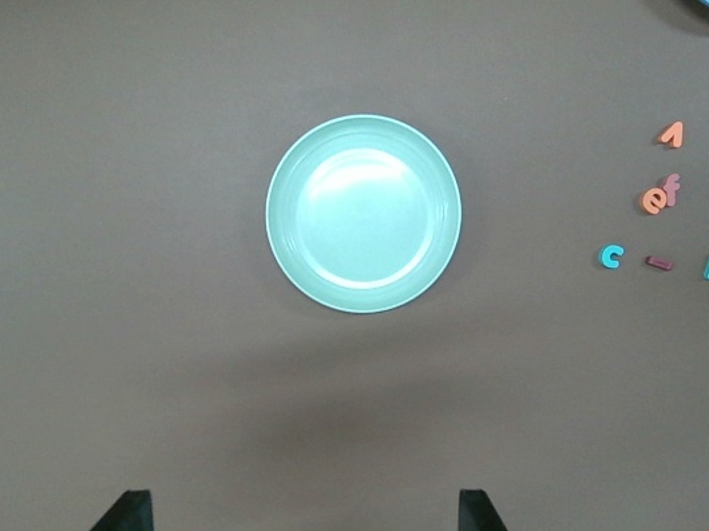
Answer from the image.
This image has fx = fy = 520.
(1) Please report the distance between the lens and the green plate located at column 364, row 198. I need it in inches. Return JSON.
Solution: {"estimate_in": 21.1}
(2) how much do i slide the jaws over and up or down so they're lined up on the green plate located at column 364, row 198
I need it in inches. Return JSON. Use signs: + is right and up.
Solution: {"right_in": 1.4, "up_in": 5.5}
